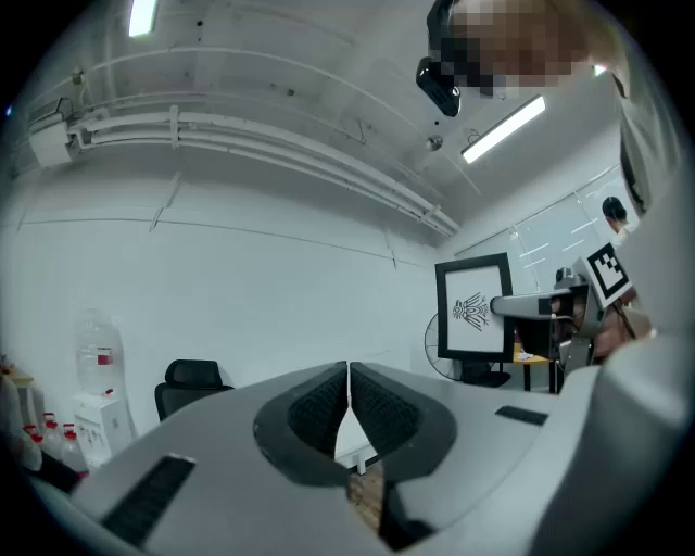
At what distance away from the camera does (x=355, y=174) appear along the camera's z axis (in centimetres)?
148.6

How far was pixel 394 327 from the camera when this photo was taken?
5.331 ft

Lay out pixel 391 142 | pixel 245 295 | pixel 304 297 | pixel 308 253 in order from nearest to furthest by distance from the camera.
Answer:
pixel 245 295
pixel 304 297
pixel 308 253
pixel 391 142

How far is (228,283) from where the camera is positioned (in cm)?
102.7

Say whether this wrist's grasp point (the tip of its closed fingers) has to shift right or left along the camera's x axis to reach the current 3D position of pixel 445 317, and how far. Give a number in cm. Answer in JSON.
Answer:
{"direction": "right", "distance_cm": 15.5}

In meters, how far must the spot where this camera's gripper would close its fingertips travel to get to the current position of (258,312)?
1.170

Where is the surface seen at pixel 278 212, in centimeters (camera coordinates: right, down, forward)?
(-65.7, -64.1, 143.7)

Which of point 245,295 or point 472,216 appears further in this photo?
point 472,216

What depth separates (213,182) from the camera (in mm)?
1186

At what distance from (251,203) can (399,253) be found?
1798 millimetres

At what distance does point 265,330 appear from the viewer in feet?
3.460

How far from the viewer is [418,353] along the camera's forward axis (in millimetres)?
1661

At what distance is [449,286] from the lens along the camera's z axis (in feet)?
0.806

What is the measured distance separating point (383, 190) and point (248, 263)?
5.037ft

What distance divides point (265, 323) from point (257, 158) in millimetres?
1376

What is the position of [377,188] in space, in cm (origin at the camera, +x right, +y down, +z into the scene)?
(32.3, -97.8, 161.6)

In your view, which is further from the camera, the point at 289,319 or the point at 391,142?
the point at 391,142

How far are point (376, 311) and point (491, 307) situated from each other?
1427mm

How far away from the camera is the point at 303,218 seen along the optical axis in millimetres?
1553

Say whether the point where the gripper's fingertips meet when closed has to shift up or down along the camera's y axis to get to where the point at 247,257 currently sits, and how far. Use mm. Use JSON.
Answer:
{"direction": "up", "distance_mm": 219}

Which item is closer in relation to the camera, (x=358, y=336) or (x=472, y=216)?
(x=358, y=336)

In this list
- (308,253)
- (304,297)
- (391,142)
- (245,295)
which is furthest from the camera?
(391,142)

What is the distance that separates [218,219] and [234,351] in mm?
1051

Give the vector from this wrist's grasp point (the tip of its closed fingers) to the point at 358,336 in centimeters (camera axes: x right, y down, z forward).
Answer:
(9.4, 44.9, 128.3)

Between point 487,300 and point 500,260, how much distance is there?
6.2cm

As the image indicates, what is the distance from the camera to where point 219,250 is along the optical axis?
1.060 metres

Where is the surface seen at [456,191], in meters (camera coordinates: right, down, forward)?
(1.935, -1.553, 2.385)
